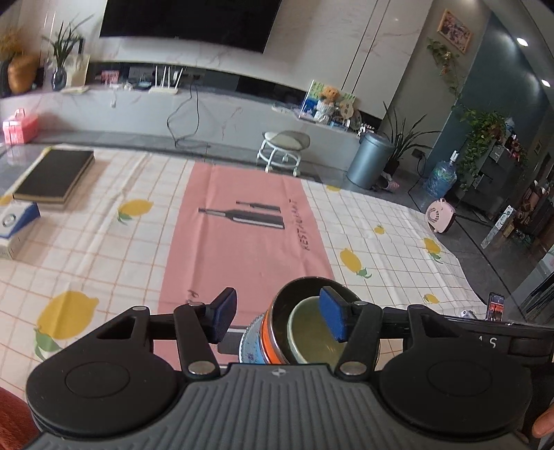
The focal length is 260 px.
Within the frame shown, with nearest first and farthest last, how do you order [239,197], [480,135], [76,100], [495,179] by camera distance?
1. [239,197]
2. [76,100]
3. [480,135]
4. [495,179]

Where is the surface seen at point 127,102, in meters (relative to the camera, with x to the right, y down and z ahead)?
(-0.974, -0.836, 1.323)

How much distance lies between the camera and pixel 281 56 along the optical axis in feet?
4.945

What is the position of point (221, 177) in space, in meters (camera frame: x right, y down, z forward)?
(-0.130, -0.126, 0.591)

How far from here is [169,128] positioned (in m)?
1.512

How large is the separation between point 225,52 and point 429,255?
1711 mm

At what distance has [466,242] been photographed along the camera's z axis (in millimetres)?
1804

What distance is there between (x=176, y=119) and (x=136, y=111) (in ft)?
0.964

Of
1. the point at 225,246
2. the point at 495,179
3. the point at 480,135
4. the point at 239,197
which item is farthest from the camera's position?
the point at 495,179

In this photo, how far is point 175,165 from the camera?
57.9 centimetres

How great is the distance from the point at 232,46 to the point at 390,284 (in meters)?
1.650

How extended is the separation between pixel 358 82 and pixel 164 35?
1.452 meters

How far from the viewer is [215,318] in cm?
10.1

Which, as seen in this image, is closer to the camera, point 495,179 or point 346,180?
point 346,180

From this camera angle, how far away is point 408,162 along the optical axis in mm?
2256

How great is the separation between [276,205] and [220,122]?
1240mm

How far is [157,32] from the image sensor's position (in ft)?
3.809

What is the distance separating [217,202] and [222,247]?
12.7 cm

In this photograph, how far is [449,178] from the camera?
2123 millimetres

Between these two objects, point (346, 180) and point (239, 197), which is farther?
point (346, 180)

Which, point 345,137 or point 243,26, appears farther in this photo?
point 345,137

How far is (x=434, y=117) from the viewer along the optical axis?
1944 millimetres

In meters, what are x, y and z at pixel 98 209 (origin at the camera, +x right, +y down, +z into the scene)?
(-0.329, -0.039, 0.394)
